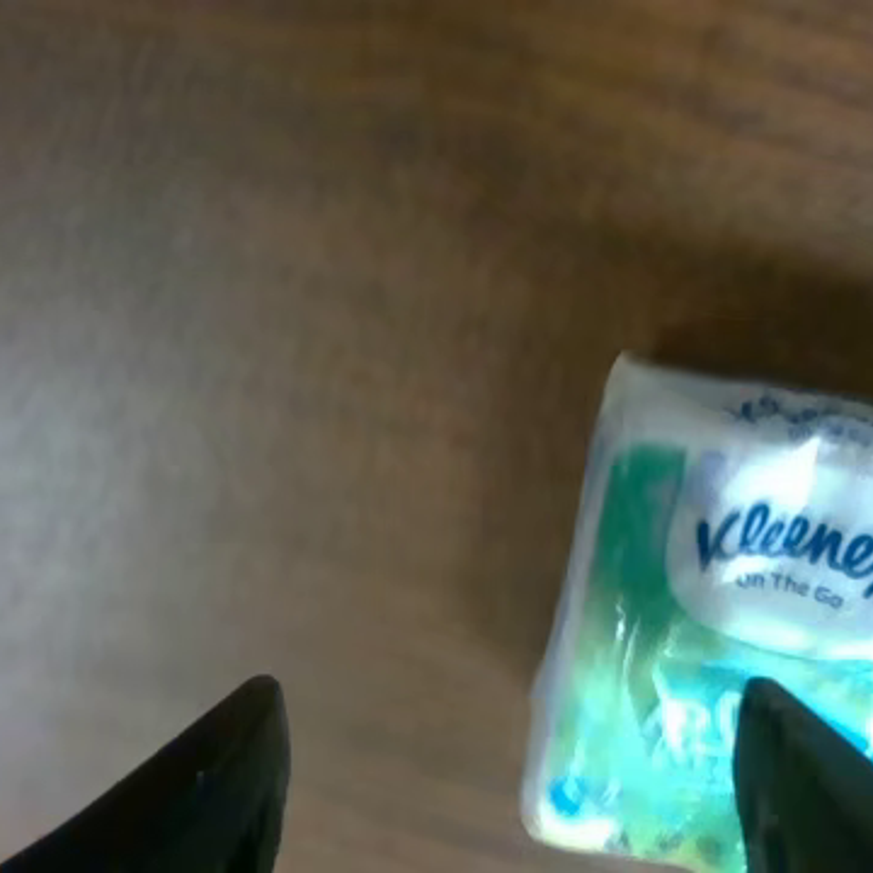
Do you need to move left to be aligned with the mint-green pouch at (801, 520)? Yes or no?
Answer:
No
